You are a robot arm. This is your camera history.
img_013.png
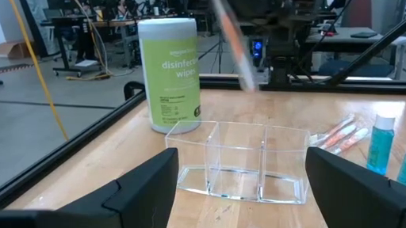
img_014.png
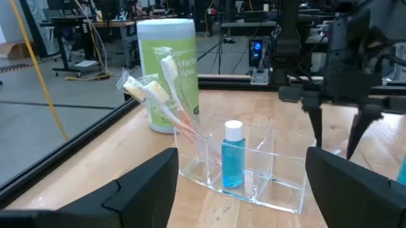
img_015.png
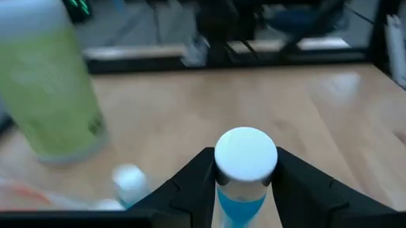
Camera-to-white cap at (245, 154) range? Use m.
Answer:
0.1 meters
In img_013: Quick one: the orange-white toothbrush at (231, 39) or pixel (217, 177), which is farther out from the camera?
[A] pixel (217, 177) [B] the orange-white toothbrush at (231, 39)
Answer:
[A]
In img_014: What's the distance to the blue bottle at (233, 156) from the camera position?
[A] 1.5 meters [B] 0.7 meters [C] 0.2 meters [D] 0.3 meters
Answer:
[D]
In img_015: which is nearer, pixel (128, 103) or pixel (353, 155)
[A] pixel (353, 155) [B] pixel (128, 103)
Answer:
[A]
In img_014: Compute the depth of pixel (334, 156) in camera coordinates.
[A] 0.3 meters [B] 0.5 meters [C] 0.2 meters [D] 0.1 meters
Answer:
[D]
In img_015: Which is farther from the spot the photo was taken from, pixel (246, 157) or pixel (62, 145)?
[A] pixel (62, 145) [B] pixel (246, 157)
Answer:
[A]
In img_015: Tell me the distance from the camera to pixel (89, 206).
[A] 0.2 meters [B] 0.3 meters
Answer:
[B]
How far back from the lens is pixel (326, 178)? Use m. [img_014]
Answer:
0.1 meters
